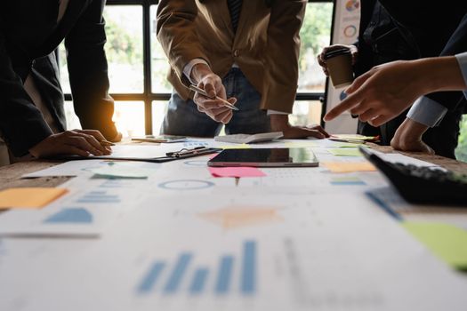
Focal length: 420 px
Q1. Find the real distance, not the image one, between the pink sticky note at (236, 171) and the clipboard at (151, 159). (in m)
A1. approx. 0.187m

Q2. Guess the length of the clipboard. (in m)
A2. approx. 0.332m

Q3. Which of the clipboard and the pink sticky note at (236, 171) is at the greater distance from the camera?
A3. the clipboard

Q4. How much does the pink sticky note at (236, 171) measure along its longest side? (in m)
A4. approx. 0.088m

